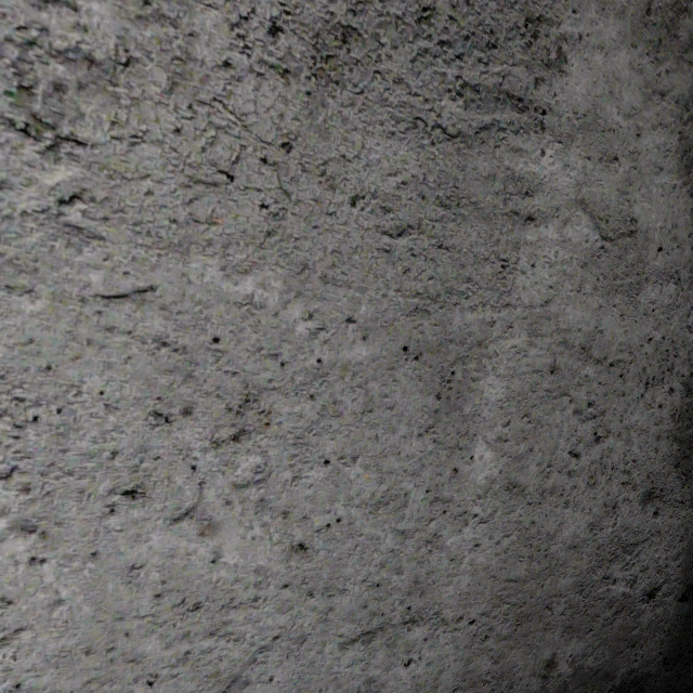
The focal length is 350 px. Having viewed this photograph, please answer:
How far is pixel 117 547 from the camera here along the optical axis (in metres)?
0.99

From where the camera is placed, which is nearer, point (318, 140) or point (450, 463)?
point (318, 140)

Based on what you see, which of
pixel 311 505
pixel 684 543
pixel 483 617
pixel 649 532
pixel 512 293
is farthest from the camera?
pixel 684 543

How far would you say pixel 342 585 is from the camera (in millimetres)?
1252

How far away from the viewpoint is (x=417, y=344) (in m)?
1.21

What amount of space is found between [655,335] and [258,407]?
1799mm

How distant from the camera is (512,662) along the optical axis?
161 cm

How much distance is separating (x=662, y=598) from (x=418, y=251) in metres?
2.42

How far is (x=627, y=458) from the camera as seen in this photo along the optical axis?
1.66 meters

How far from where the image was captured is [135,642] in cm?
105

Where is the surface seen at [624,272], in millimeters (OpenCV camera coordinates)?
(1186, -317, 1479)

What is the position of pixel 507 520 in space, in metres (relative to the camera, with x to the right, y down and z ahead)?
(0.68, 0.74, 1.47)

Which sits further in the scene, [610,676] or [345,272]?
[610,676]

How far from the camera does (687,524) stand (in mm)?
1908

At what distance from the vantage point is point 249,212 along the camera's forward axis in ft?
3.21

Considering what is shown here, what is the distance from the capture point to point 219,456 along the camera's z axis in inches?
41.2

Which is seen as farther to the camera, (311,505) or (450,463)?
(450,463)

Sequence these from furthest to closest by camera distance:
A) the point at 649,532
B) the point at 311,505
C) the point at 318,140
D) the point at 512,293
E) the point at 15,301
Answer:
the point at 649,532
the point at 512,293
the point at 311,505
the point at 318,140
the point at 15,301

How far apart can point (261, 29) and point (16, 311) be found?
95 centimetres

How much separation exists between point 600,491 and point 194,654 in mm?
1790

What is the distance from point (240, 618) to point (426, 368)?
104cm

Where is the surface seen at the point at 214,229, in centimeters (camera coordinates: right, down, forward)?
(-36, -32, 96)

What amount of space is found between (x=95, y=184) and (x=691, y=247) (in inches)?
91.6
